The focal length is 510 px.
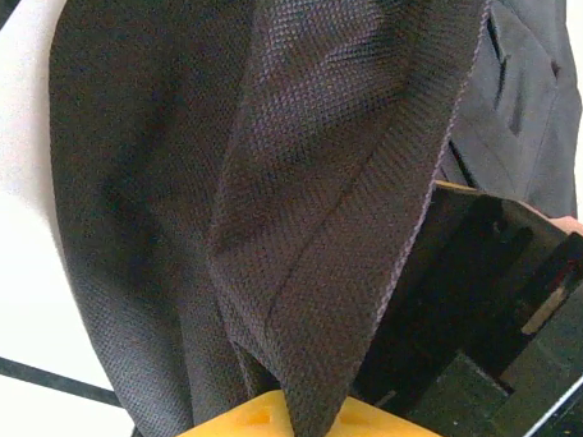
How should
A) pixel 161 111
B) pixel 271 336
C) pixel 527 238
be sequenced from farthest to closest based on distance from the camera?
pixel 161 111, pixel 527 238, pixel 271 336

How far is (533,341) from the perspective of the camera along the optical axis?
89mm

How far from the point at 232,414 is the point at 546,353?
0.06 m

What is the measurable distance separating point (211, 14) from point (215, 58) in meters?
0.01

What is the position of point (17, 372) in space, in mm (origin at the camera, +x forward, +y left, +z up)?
(120, 66, -37)

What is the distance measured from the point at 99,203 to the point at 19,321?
3.4 cm

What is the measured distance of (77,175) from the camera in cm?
12.6

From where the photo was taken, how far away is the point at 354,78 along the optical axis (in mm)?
106

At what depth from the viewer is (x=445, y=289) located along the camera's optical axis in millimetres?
117

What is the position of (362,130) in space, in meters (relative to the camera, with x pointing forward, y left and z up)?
(0.104, -0.014, 0.018)

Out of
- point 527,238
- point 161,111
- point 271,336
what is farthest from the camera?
point 161,111

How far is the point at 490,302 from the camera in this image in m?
0.11

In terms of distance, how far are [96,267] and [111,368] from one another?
0.090 feet

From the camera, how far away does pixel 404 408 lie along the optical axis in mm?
100

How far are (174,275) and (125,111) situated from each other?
44 mm

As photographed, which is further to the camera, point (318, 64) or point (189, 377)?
point (189, 377)

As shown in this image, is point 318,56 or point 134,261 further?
point 134,261

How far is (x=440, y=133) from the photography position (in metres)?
0.09

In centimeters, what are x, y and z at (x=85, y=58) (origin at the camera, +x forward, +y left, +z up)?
(12.6, 5.1, 4.0)

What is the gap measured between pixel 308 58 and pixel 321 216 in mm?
34

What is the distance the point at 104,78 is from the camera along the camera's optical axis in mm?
128

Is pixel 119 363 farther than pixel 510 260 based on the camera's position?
Yes

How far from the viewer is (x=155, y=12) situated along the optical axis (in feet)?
0.43
